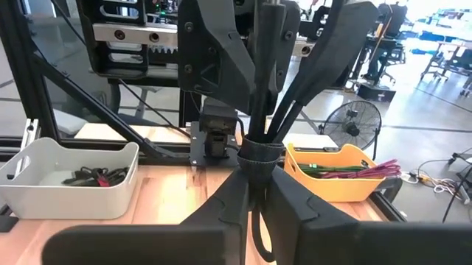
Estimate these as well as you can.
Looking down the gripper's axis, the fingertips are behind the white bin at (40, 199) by 0.210 meters.
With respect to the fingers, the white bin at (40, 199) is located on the left.
